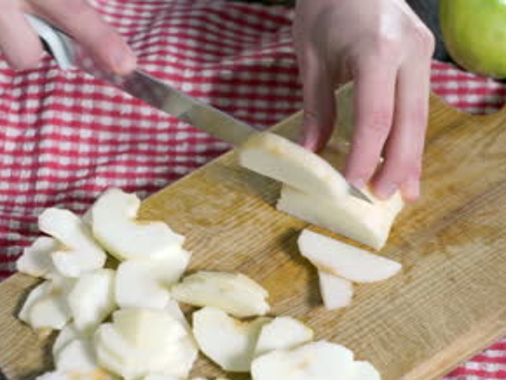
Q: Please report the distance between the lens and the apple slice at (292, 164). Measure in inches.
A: 32.7 in
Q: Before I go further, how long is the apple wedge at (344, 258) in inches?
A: 2.2 in
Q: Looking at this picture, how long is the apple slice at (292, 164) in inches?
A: 2.4 in
